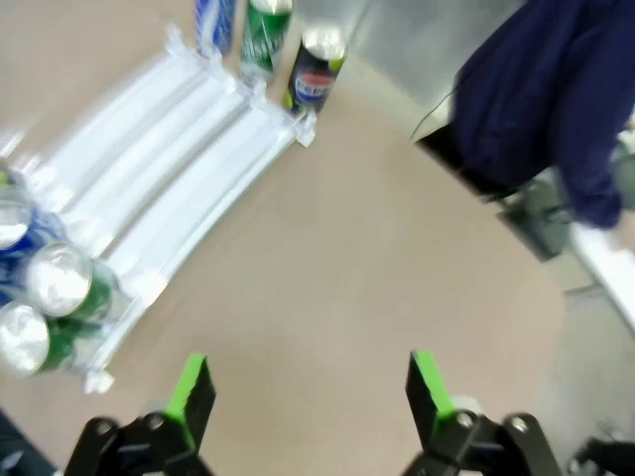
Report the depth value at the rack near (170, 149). Approx. 14.8 inches.
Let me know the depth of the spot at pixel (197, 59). Approx. 16.1 inches.
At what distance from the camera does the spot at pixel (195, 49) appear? Approx. 16.6 inches.
